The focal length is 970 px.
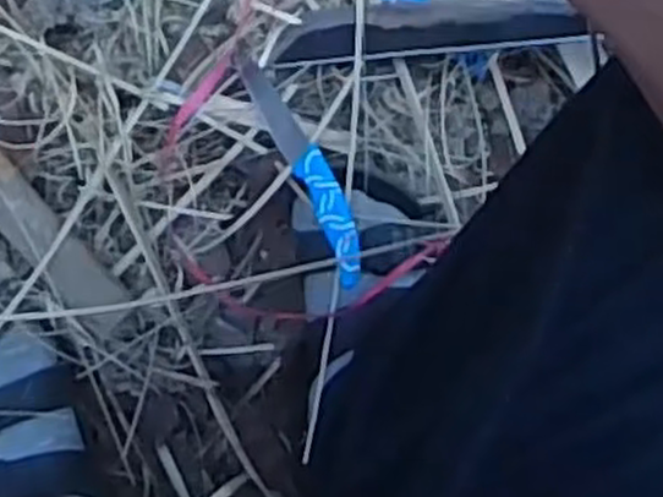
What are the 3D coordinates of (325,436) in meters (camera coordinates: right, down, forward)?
(-0.003, 0.119, 0.619)

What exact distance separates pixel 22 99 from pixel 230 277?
18.5 cm

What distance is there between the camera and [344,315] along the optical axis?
25.07 inches

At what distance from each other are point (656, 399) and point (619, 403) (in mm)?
16

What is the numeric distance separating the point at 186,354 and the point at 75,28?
0.24 metres

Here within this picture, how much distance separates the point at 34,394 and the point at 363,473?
22.6 centimetres

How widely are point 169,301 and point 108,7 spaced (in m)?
0.21

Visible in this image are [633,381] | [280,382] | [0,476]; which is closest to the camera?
[633,381]

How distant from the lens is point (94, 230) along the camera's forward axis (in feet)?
2.23

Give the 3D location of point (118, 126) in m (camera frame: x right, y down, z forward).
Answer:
(-0.145, -0.082, 0.661)

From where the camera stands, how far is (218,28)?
699 millimetres

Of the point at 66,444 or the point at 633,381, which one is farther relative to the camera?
the point at 66,444

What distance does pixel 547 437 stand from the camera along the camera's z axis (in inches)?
15.94

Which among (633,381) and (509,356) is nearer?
(633,381)

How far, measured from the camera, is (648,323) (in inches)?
14.25

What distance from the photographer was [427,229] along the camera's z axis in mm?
659

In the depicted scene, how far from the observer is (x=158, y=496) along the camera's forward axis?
0.69 m

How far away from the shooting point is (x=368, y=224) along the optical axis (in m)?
0.66

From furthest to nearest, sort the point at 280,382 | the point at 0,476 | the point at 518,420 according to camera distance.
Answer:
the point at 280,382, the point at 0,476, the point at 518,420

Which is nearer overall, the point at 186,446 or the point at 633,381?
the point at 633,381

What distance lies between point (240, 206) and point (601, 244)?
0.35 m

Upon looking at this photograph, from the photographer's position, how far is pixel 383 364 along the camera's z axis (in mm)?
573

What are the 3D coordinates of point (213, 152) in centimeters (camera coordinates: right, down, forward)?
(-8.3, -6.8, 68.6)
